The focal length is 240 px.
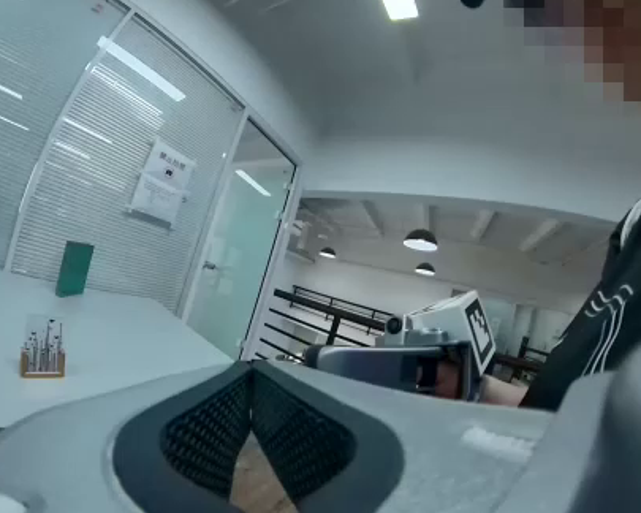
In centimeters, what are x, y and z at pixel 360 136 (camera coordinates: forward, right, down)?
(245.5, 46.7, -126.6)

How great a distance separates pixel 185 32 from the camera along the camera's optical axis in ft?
3.45

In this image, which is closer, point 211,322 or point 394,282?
point 211,322

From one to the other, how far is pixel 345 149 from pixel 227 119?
134.1 cm

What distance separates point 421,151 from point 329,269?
417.6 centimetres

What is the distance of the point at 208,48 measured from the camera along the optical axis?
124.0 cm

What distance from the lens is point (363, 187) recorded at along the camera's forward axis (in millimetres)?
2283

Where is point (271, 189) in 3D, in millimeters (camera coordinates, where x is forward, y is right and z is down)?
(2216, -456, -653)

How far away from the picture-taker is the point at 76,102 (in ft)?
2.12

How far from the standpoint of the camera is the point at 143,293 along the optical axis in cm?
118.6

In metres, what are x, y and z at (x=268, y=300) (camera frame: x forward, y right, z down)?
(2.340, -0.510, 0.442)

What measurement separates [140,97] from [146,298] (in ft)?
4.04

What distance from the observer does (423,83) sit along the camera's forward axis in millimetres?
2302

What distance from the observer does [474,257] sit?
5.67 meters

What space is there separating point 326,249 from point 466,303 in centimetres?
596.9

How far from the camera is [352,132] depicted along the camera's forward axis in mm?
2507

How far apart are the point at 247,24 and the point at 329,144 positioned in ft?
4.91

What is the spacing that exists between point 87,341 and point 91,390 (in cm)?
25.8

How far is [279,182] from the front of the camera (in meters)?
2.31

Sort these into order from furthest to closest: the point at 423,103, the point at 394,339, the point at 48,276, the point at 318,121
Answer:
the point at 318,121 → the point at 423,103 → the point at 48,276 → the point at 394,339

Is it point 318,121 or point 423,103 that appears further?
point 318,121

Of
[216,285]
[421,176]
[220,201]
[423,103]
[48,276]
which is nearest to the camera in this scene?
[48,276]

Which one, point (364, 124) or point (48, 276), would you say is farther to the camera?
point (364, 124)
